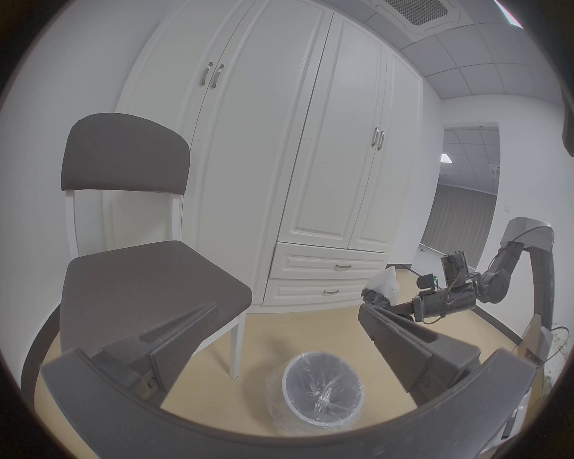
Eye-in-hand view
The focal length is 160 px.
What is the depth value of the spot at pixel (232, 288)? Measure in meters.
0.325 meters
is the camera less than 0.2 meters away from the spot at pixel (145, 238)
no
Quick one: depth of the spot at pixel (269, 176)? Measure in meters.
0.583 meters
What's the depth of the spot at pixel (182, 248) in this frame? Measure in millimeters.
425 millimeters
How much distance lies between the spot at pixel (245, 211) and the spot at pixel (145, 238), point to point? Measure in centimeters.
44.7 centimeters
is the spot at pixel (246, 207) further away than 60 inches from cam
no
